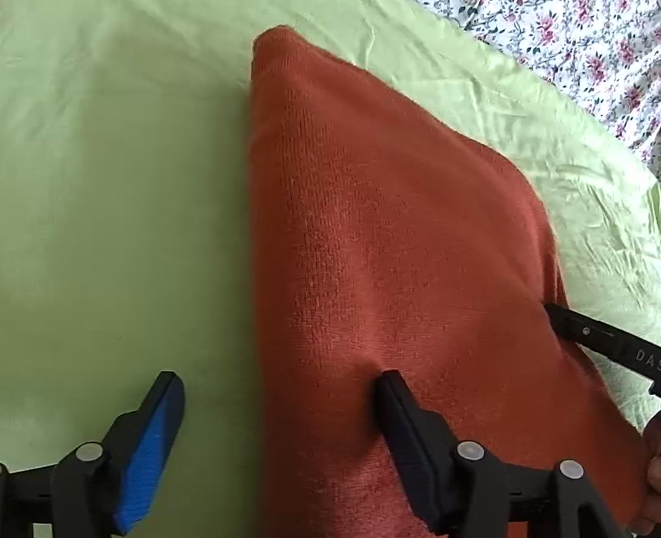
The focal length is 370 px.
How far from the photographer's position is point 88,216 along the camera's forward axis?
5.31 inches

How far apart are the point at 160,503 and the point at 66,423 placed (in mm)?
42

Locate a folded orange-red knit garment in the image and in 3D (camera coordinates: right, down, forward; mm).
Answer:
[393, 263], at (23, -2, 132)

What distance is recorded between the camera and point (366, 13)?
34.8 cm

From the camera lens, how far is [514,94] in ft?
1.394

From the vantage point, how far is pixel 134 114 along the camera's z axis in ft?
0.576

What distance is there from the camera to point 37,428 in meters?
0.085

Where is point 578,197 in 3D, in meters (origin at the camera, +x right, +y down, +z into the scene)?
(0.312, -0.090, 0.380)

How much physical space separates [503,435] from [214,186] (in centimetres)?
17.2

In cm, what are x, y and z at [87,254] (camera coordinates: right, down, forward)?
(-9.8, -0.7, 12.7)

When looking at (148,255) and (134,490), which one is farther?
(148,255)

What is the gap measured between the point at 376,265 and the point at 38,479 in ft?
0.387

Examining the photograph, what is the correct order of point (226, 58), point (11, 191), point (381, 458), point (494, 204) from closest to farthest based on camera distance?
point (381, 458), point (11, 191), point (494, 204), point (226, 58)

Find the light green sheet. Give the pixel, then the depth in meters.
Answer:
(14, 178), 0.126 meters

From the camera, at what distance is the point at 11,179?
0.124 metres

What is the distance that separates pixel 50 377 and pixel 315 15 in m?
0.369

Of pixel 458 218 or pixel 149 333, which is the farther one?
pixel 458 218

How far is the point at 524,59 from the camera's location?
47.3cm

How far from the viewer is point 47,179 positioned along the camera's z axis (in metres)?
0.134
